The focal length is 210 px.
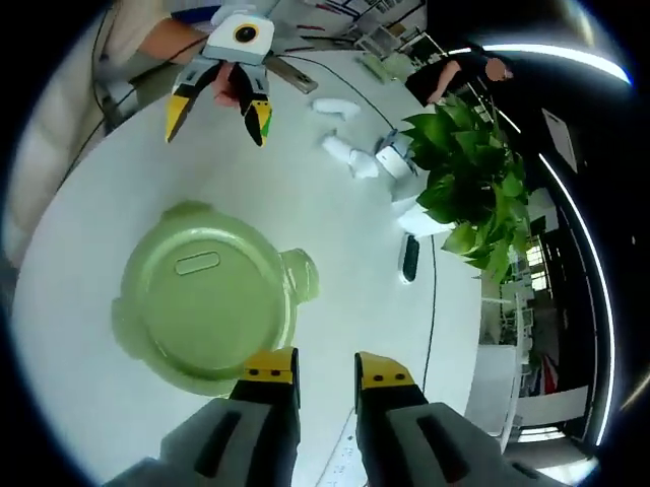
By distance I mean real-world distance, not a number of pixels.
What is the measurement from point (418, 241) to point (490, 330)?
422.9 centimetres

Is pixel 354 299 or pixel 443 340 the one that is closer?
pixel 354 299

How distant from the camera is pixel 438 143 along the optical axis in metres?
0.255

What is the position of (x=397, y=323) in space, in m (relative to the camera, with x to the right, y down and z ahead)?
(0.121, 0.146, 0.399)

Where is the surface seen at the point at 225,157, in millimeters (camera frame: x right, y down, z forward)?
(-162, -135, 264)

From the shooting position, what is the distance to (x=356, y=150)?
1.274 ft

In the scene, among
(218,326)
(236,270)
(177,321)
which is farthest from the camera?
(236,270)

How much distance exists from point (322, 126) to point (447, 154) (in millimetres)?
265

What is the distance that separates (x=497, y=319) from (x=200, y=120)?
4.945 meters

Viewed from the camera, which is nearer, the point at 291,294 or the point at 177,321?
the point at 177,321

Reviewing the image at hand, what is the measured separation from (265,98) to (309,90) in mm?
322

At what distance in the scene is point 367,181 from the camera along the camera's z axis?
45.0 cm

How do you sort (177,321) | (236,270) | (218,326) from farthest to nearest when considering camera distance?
1. (236,270)
2. (218,326)
3. (177,321)

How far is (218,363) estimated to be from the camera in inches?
5.67

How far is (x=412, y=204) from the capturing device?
437mm

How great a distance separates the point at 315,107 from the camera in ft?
1.301

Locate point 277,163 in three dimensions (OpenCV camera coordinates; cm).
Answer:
(-9.5, -13.9, 31.9)

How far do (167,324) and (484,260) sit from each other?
1.616 ft

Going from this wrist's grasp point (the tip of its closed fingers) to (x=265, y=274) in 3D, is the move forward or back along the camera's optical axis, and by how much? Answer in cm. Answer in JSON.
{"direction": "forward", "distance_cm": 6.3}

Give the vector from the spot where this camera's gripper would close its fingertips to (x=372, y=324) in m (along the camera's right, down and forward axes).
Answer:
(0.051, 0.075, 0.229)

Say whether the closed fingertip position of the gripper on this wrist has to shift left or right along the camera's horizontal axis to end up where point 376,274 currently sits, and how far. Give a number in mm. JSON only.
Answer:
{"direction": "right", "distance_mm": 62}

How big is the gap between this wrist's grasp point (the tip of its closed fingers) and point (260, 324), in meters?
0.096

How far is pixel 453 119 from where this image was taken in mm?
241

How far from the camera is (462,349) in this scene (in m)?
0.581

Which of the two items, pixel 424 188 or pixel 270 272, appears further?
pixel 424 188

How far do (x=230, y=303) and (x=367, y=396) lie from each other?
144mm

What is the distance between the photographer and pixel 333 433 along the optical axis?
0.248 meters
